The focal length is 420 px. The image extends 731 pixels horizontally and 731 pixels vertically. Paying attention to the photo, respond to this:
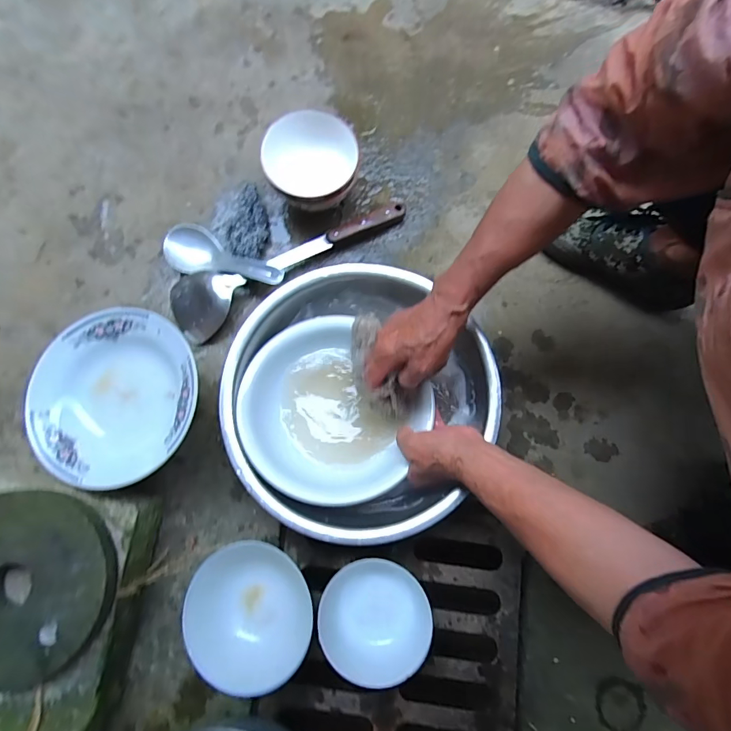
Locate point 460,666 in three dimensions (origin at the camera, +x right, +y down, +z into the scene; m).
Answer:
(0.116, 0.363, 0.492)

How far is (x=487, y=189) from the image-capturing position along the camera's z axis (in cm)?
63.7

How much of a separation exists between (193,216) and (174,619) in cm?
54.8

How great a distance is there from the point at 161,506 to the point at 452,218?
0.567 meters

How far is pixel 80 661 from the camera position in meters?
0.447

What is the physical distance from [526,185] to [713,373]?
0.645ft

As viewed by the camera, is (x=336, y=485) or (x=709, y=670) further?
(x=336, y=485)

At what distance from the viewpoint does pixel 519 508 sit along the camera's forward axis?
1.157 ft

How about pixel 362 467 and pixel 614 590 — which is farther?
pixel 362 467

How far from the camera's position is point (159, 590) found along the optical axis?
20.97 inches

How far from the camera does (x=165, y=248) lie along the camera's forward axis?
0.596 m

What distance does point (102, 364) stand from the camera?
19.68 inches

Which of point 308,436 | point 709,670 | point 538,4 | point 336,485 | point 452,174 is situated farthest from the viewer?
point 538,4

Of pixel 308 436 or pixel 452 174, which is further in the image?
pixel 452 174

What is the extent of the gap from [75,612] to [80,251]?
19.07 inches

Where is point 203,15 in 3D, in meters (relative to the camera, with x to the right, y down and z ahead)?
(-0.262, -0.569, 0.696)

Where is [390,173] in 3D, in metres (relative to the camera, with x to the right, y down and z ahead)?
(0.040, -0.293, 0.642)

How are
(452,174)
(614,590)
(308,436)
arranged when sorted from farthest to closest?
(452,174) > (308,436) > (614,590)

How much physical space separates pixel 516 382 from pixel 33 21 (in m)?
0.979

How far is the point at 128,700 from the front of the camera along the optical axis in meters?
0.492

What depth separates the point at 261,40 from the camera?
27.74 inches

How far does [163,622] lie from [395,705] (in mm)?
300

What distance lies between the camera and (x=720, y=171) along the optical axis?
0.294m
